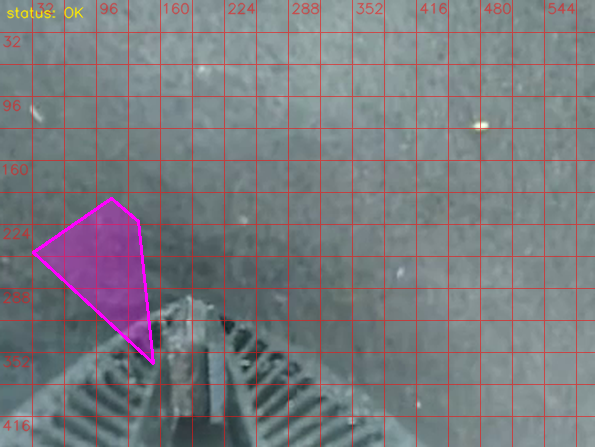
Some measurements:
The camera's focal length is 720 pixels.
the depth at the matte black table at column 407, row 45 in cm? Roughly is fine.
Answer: approximately 13 cm
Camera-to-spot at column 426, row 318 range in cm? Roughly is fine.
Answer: approximately 13 cm
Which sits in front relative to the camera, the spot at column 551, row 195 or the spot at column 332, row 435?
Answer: the spot at column 332, row 435
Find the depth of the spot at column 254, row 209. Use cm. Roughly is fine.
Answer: approximately 12 cm
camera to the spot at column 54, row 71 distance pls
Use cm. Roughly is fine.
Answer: approximately 12 cm
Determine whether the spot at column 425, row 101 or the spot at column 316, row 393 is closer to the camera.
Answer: the spot at column 316, row 393
